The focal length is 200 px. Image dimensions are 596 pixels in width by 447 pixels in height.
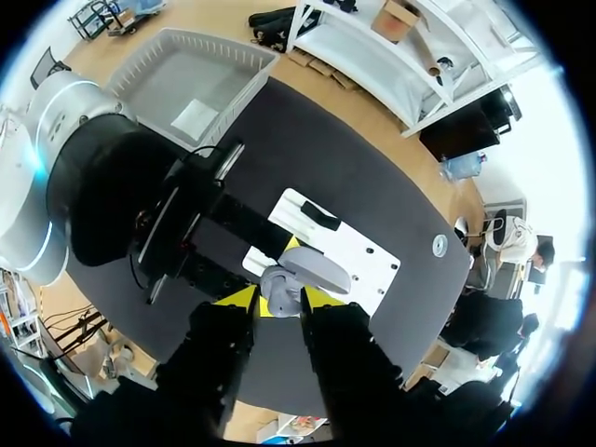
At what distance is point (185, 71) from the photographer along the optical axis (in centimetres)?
31.8

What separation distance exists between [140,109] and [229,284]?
0.44m

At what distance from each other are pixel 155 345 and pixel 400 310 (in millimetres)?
571

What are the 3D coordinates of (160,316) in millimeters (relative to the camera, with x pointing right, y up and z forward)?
(-248, -195, 294)

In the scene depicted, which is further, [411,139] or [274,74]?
[411,139]

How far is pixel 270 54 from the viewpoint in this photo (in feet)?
0.90

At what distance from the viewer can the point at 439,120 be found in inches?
43.18

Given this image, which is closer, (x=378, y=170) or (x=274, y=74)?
(x=378, y=170)

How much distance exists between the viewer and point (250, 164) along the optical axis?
337 mm

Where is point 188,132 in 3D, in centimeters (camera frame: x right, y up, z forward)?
(-18.7, 16.2, 31.9)

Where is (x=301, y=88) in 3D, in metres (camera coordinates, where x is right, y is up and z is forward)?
(0.102, 0.890, 1.153)

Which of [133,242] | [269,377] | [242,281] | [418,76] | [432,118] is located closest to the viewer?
[133,242]

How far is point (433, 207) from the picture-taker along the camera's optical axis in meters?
0.41

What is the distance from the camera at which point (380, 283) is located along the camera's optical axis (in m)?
0.37

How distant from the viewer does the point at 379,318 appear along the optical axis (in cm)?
37.2

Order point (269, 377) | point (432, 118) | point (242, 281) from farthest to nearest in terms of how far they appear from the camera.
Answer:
point (432, 118), point (269, 377), point (242, 281)

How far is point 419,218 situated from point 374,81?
49.51 inches

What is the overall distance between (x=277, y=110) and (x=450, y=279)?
0.66 m

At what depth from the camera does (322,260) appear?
0.11 meters

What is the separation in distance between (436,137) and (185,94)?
5.610ft

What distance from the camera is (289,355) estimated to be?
335 mm

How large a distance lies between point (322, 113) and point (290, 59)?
1267mm

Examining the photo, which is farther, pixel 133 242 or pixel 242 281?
pixel 242 281
